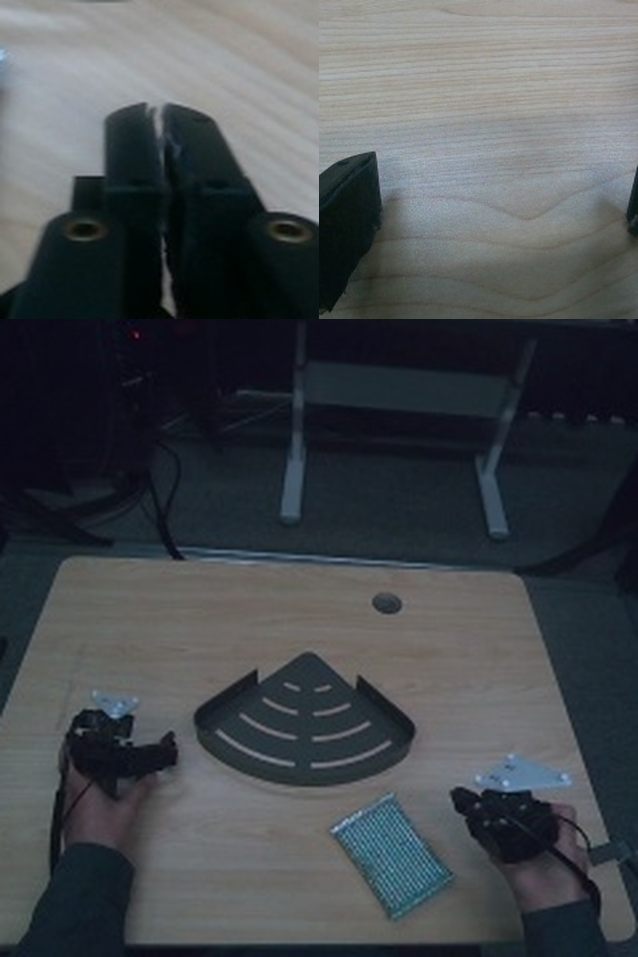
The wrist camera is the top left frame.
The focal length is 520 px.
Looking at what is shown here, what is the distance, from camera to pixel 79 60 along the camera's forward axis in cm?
18.9

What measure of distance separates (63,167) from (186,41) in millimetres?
70

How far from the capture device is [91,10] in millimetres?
199

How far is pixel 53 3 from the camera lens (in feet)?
0.648

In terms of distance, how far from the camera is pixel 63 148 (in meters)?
0.175

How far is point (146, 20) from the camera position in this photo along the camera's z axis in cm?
20.1

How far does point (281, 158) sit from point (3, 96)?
0.100 meters

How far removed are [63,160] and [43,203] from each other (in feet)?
0.053

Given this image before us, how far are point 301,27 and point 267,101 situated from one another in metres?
0.039

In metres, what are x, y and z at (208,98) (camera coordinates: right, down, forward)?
(0.017, -0.022, 0.191)

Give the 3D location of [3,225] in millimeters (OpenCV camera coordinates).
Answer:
(-50, 21, 162)

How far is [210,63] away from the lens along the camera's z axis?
7.75 inches

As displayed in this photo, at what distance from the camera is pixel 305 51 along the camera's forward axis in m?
0.206

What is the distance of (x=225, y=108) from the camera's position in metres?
0.190

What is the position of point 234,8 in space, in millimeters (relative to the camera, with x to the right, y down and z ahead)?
(30, -61, 209)

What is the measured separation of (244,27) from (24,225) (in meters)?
0.114

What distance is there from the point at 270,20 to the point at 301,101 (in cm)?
3.7

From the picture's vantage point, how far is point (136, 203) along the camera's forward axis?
0.080 m
